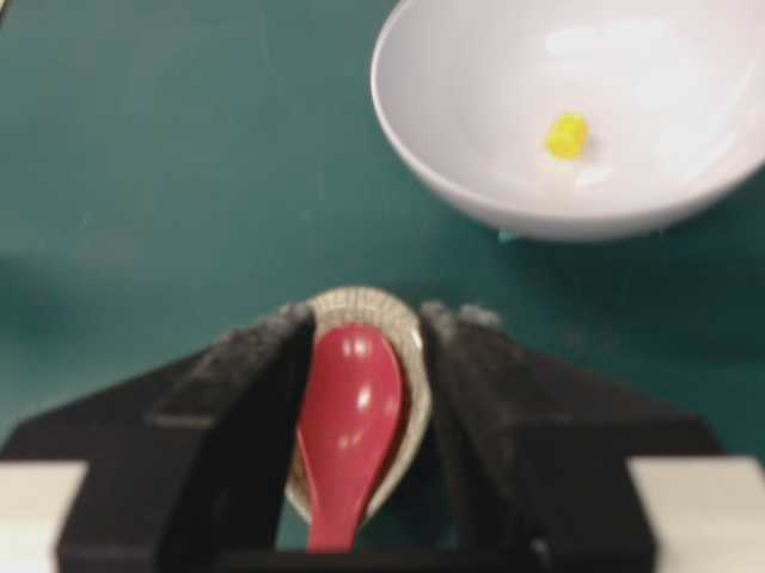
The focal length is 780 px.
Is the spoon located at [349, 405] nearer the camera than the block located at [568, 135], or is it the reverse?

The spoon.

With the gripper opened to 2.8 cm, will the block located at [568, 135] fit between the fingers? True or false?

True.

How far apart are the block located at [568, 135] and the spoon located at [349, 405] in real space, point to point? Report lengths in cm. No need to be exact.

Roughly 14 cm.

